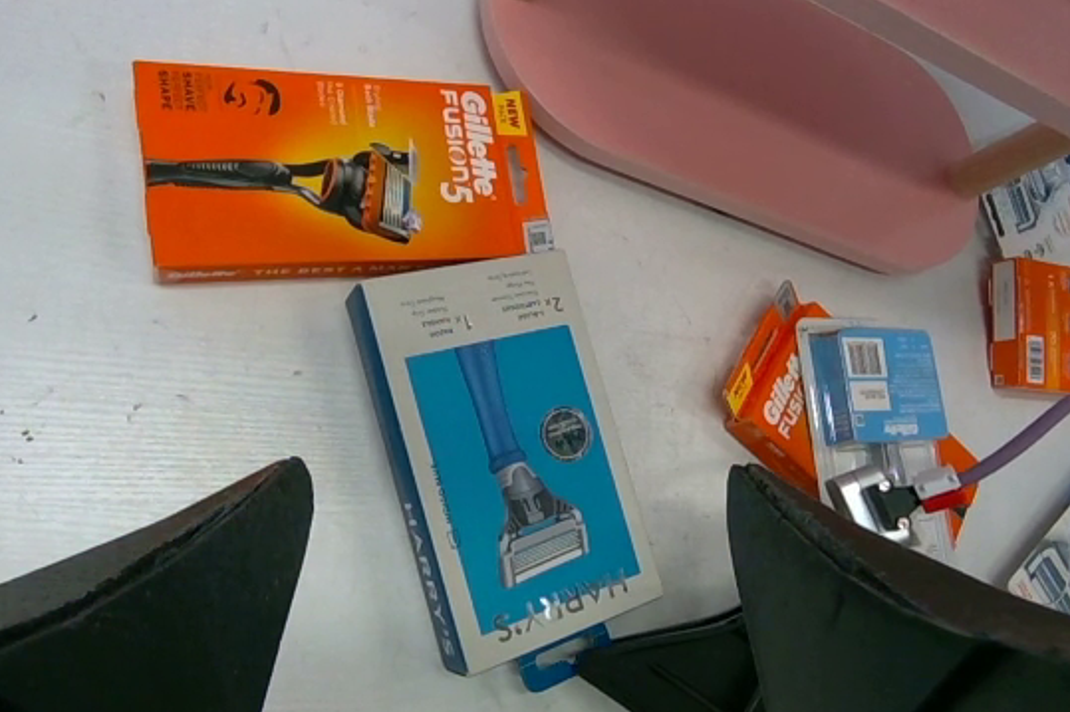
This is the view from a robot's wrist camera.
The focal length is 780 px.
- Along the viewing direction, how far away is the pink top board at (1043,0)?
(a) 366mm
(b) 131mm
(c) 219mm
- a
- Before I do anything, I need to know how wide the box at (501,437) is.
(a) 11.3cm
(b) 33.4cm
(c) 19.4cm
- a
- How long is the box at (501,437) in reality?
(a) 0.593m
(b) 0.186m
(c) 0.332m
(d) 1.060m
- b
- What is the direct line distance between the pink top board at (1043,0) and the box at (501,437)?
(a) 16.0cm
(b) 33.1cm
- b
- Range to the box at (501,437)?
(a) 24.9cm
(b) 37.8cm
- b
